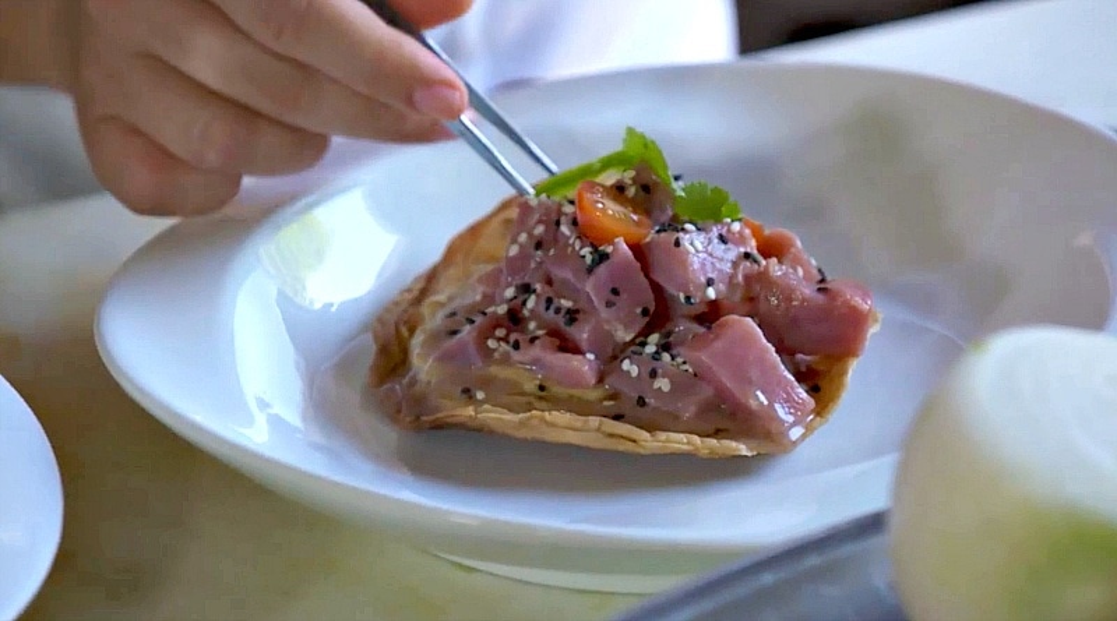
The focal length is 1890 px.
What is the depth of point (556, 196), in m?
0.50
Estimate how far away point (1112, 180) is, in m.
0.49
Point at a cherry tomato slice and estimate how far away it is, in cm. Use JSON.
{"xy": [609, 215], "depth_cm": 48.2}
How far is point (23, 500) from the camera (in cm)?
40.6
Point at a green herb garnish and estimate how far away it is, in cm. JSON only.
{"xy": [654, 158], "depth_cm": 49.0}
